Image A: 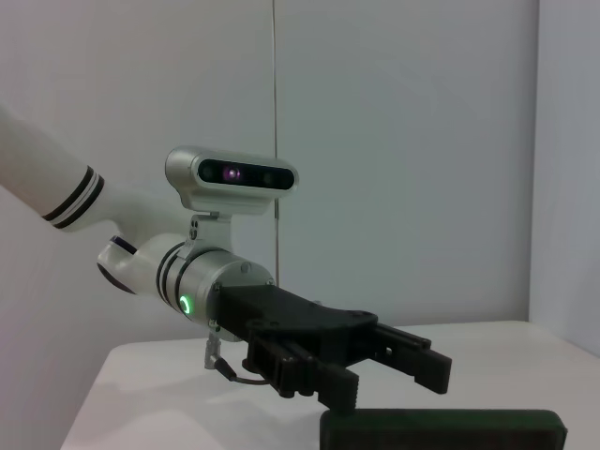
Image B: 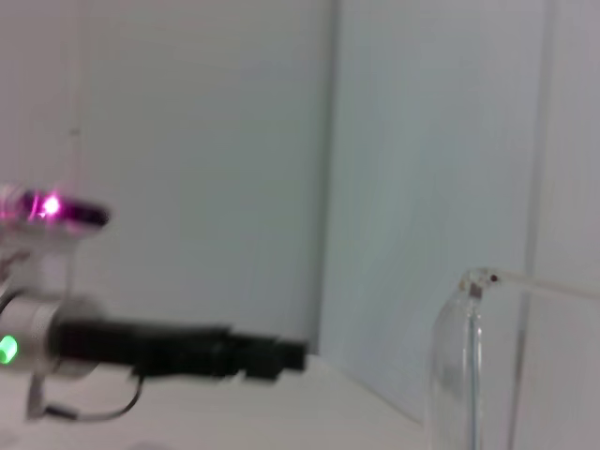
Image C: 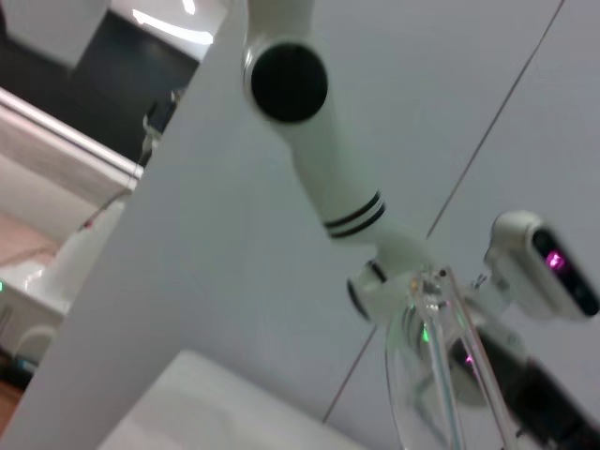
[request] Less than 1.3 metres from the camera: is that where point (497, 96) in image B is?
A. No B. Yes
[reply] B
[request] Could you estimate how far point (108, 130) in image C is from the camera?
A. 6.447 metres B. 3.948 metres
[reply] B
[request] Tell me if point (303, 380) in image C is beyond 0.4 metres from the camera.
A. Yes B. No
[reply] A
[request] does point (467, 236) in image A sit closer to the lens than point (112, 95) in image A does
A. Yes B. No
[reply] B
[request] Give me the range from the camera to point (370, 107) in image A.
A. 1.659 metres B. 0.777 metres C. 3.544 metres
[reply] B
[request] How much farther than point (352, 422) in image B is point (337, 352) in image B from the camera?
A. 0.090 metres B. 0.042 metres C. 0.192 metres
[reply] C
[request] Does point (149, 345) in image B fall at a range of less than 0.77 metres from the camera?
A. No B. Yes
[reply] B
